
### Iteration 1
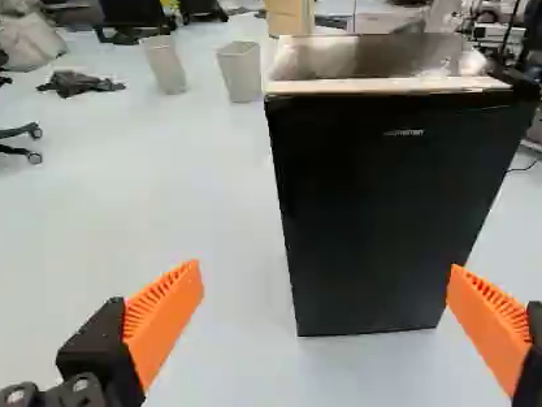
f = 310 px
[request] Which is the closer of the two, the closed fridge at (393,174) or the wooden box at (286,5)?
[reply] the closed fridge
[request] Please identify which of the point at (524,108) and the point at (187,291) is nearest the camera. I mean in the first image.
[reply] the point at (187,291)
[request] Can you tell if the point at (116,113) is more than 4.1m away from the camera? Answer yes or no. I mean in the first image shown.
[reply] no

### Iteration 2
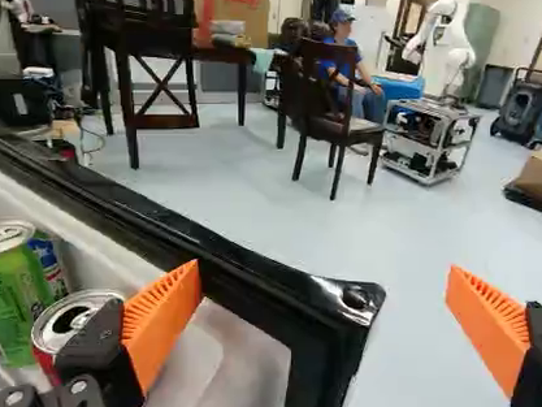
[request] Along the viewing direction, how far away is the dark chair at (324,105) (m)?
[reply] 1.92m

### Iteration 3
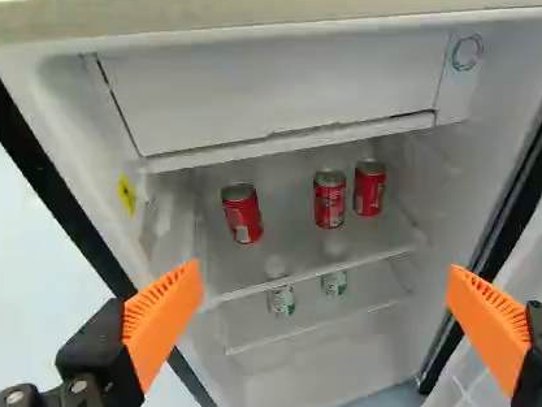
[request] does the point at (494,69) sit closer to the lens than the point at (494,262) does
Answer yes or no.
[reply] yes

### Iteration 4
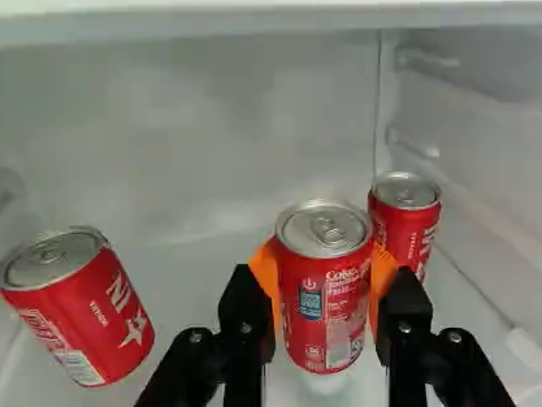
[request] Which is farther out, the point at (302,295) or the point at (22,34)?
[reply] the point at (302,295)

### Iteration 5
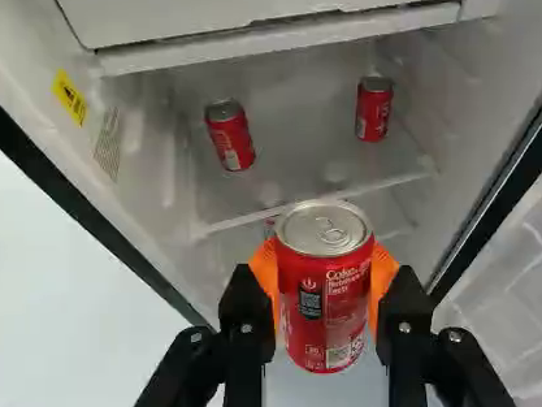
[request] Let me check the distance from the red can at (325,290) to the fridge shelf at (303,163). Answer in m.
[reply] 0.40m
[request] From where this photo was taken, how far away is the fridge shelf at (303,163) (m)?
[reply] 0.54m
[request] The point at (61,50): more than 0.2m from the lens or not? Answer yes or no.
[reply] yes
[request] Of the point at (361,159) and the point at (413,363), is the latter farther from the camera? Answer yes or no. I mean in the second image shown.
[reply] no
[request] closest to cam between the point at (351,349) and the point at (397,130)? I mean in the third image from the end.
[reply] the point at (397,130)
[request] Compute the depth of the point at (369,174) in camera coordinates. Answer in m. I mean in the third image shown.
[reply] 0.53m
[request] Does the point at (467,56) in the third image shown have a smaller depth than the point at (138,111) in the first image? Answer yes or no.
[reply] yes
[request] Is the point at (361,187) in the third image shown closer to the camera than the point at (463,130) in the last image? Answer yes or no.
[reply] no
